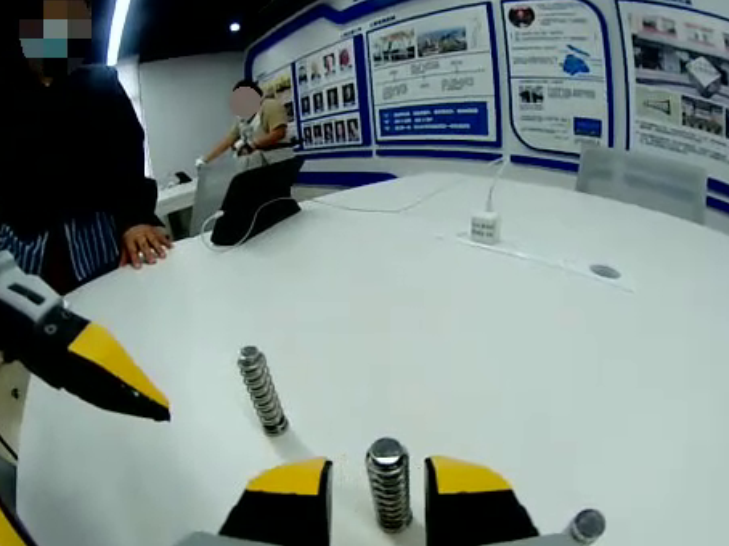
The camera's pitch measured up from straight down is 66 degrees.
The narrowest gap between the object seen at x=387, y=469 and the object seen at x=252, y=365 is 3.2 in.
